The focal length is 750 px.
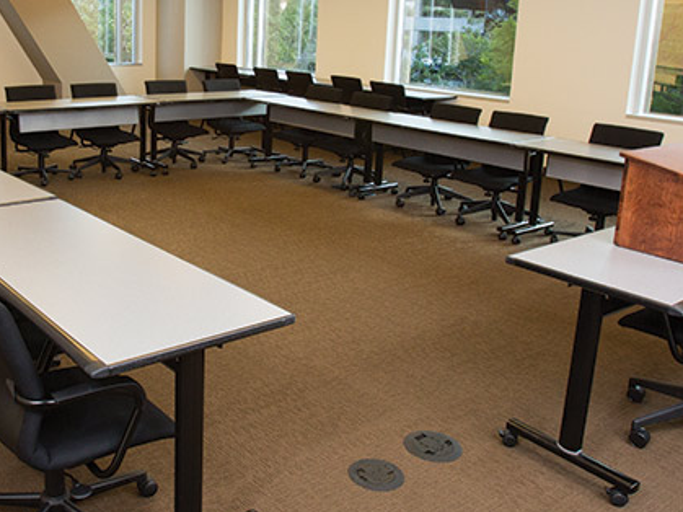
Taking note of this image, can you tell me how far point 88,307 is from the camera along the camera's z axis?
2.25 meters

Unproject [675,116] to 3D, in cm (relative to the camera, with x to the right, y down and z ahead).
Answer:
(316, -139, 777)

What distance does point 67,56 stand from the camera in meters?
9.84

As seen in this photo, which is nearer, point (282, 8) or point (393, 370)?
point (393, 370)

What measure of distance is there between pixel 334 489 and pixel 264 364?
0.97 metres

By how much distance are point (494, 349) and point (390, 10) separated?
21.5 ft

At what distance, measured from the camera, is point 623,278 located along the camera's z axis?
2963 millimetres

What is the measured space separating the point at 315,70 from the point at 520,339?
7.21 meters

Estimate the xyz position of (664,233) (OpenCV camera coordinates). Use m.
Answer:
(1.25, -0.11, 3.25)

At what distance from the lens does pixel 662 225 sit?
10.6 ft

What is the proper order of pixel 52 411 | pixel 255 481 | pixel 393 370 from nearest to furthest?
pixel 52 411 < pixel 255 481 < pixel 393 370

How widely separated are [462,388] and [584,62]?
5436 mm

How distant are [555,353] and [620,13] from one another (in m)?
4.86

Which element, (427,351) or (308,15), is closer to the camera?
(427,351)

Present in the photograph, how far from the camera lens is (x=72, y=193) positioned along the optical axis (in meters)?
6.59

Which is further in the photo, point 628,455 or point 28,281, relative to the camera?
point 628,455

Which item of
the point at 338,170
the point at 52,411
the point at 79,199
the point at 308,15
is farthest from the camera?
the point at 308,15

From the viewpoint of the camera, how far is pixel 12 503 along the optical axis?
241cm

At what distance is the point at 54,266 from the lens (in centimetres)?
256

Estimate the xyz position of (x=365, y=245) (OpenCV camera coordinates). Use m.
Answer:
(0.15, -0.10, 5.64)

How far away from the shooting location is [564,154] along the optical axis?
220 inches

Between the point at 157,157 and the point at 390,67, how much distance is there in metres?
3.44

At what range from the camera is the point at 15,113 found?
6333 millimetres
